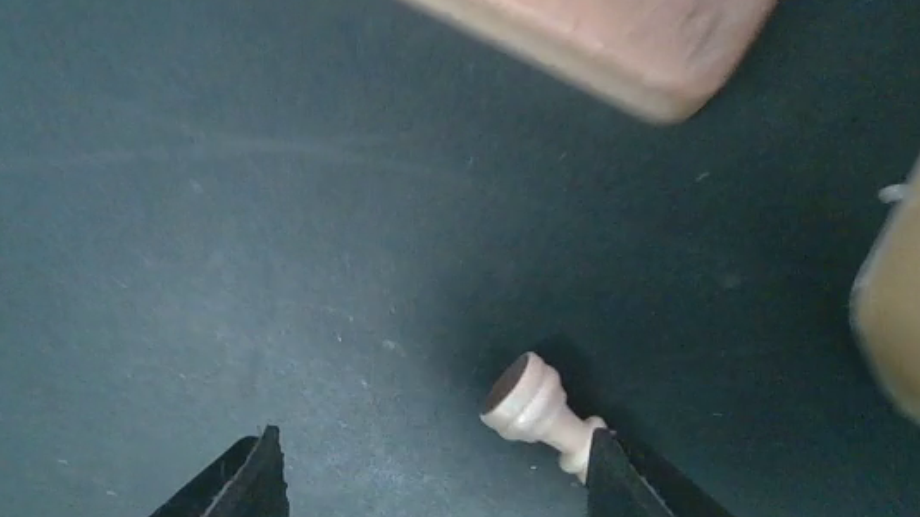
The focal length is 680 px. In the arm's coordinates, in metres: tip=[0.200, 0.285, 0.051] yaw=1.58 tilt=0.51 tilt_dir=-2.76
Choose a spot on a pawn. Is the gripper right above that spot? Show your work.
Pawn: at (524, 409)
Where the gripper would land: (476, 405)
Error right in the image ≈ 0.010 m
Error up in the image ≈ 0.003 m
Image right, in the arm's axes = (cos(yaw), sin(yaw)) = (cos(1.58), sin(1.58)) = (-0.009, 1.000)
Image up, in the arm's axes = (-sin(yaw), cos(yaw)) = (-1.000, -0.009)
Move = error right × image right + error up × image up = 0.010 × (-0.009, 1.000) + 0.003 × (-1.000, -0.009) = (-0.003, 0.010) m
New position = tip + move = (0.200, 0.285) + (-0.003, 0.010) = (0.197, 0.295) m
Distance to move = √((-0.003)² + 0.010²) = 0.010 m
Lined up (within 0.02 m)? 0.010 < 0.02, so yes
